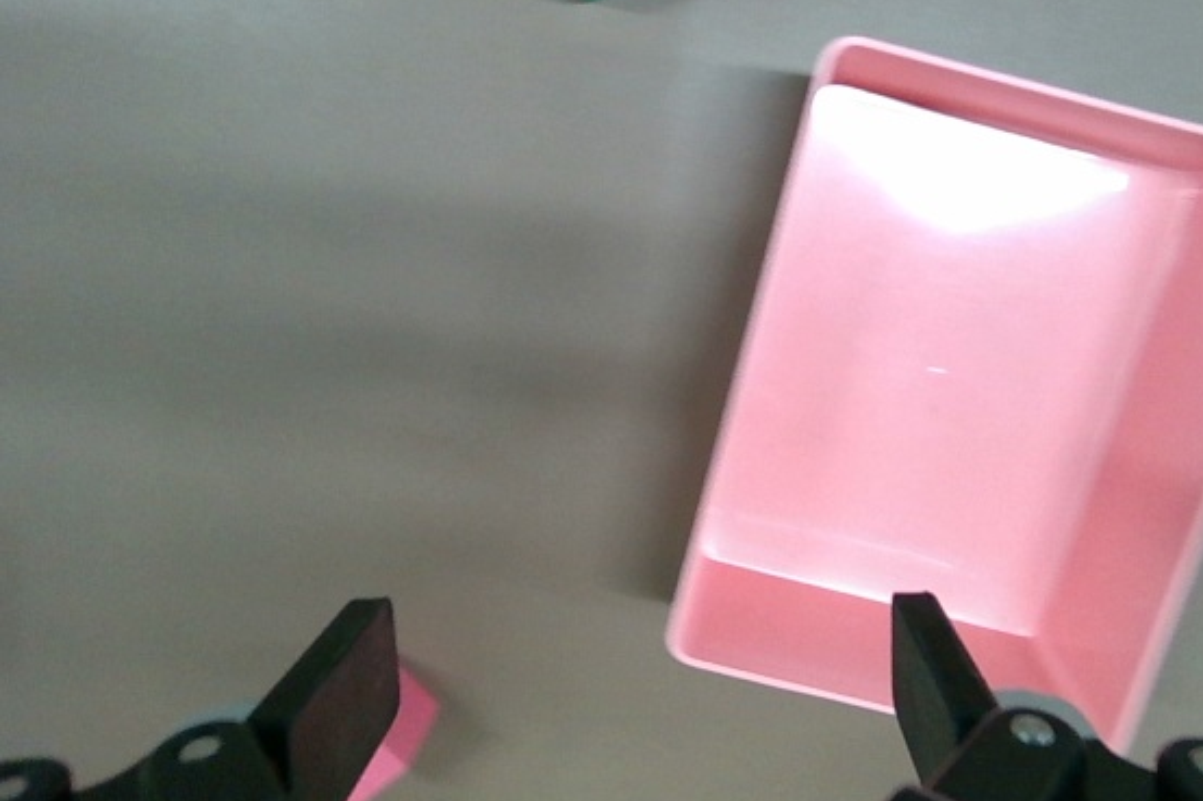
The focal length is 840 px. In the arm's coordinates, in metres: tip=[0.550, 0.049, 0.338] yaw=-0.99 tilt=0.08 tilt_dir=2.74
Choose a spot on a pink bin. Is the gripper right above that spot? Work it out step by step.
Pink bin: pixel (869, 634)
Where the gripper would land: (711, 310)
Error right in the image ≈ 0.093 m
Error up in the image ≈ -0.187 m
Image right, in the arm's axes = (cos(yaw), sin(yaw)) = (cos(-0.99), sin(-0.99)) = (0.549, -0.836)
Image up, in the arm's axes = (-sin(yaw), cos(yaw)) = (0.836, 0.549)
Move = error right · image right + error up · image up = 0.093 · (0.549, -0.836) + (-0.187) · (0.836, 0.549) = (-0.105, -0.180) m
Goal = tip + move = (0.550, 0.049) + (-0.105, -0.180) = (0.445, -0.131) m
Length of the move = √((-0.105)² + (-0.180)²) = 0.208 m
Lined up (within 0.02 m)? 0.208 ≥ 0.02, so no
